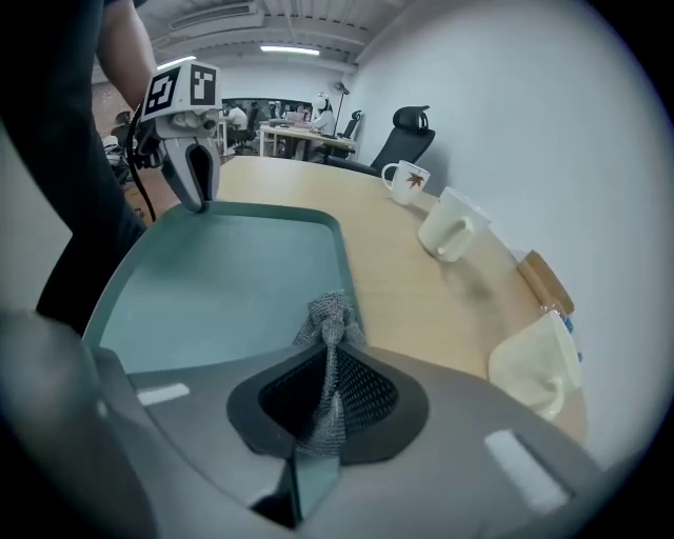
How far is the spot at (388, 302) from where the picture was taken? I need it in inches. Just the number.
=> 6.2
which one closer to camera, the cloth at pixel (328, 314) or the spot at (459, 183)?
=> cloth at pixel (328, 314)
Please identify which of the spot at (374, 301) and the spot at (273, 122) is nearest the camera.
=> spot at (374, 301)
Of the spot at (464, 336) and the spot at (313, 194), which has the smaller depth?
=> spot at (464, 336)
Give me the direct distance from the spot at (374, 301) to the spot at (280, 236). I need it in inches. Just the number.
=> 5.2
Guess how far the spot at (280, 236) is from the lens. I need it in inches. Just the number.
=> 7.3
